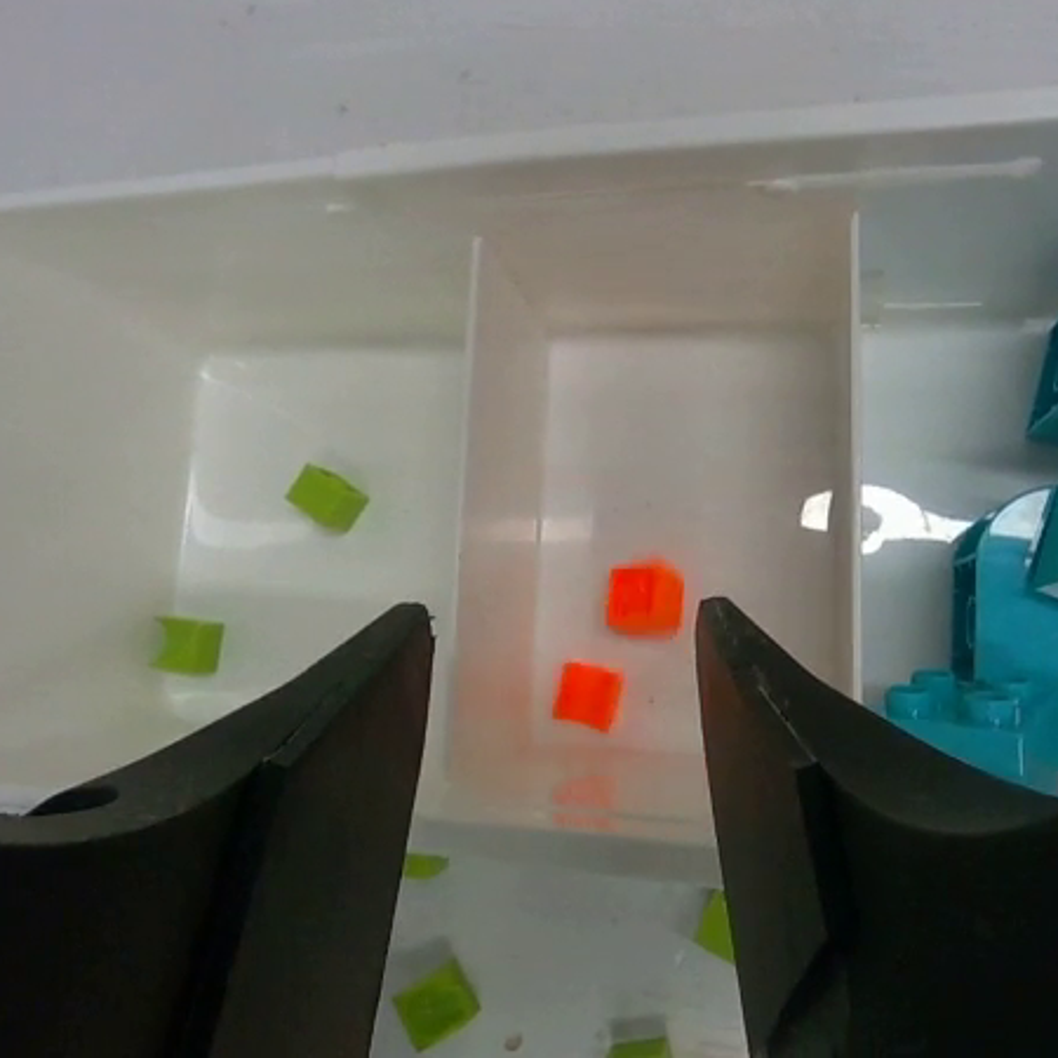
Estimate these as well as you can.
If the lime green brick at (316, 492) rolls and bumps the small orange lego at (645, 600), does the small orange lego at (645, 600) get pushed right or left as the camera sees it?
Right.
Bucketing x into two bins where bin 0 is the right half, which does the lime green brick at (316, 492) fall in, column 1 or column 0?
Column 1.
